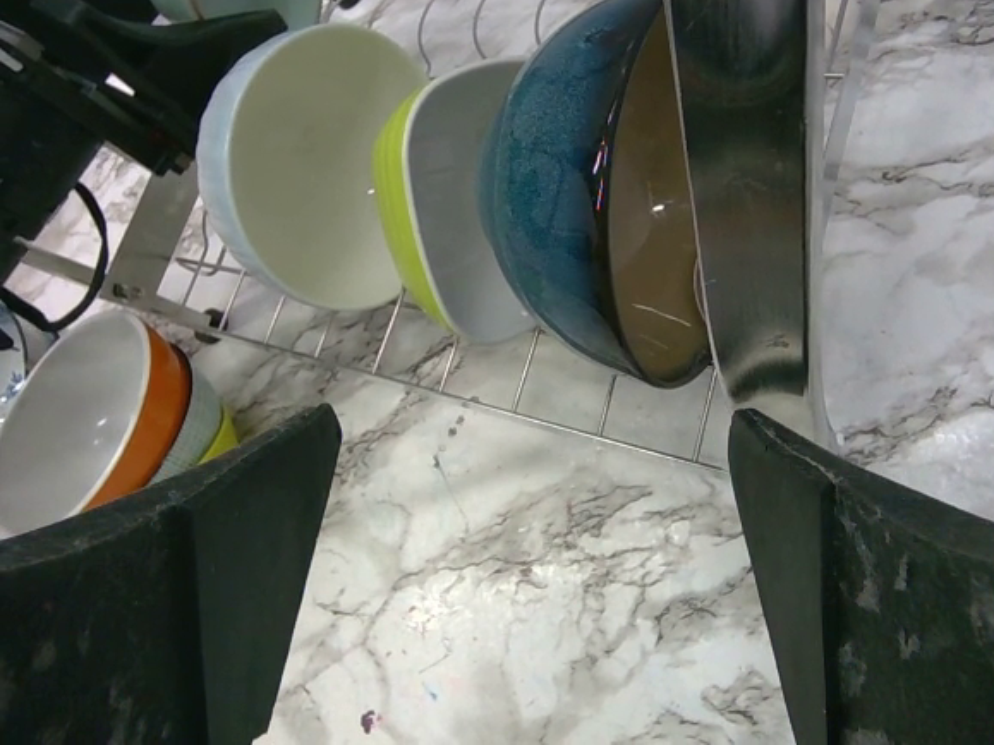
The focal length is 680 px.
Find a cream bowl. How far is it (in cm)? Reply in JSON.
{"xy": [296, 117], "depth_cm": 26.9}
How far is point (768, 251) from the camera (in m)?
0.11
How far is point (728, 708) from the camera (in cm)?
24.8
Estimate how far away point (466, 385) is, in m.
0.34
